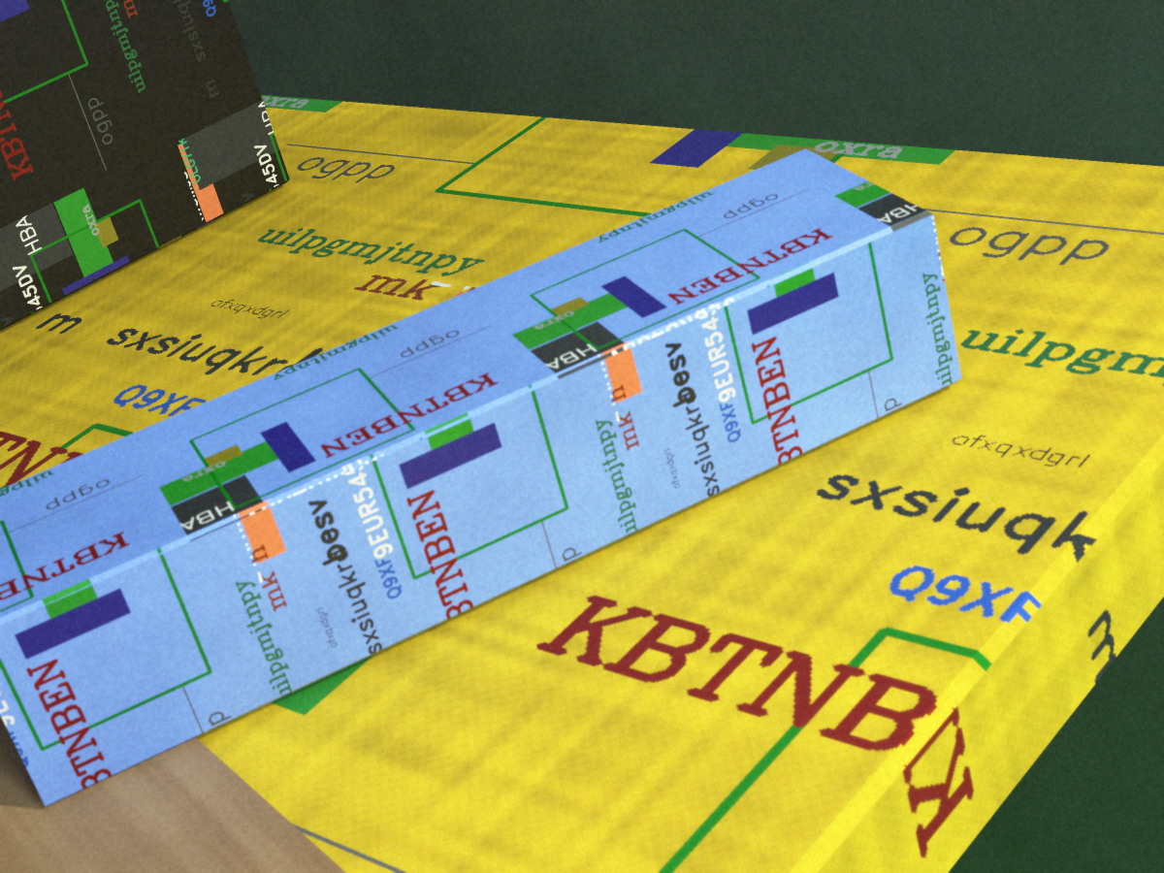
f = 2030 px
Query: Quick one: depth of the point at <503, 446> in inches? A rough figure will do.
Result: 13
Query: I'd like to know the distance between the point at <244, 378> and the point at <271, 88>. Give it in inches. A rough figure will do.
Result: 14
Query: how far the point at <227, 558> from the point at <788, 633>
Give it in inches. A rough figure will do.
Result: 4
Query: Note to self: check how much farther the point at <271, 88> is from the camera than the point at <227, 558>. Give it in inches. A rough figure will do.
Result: 18
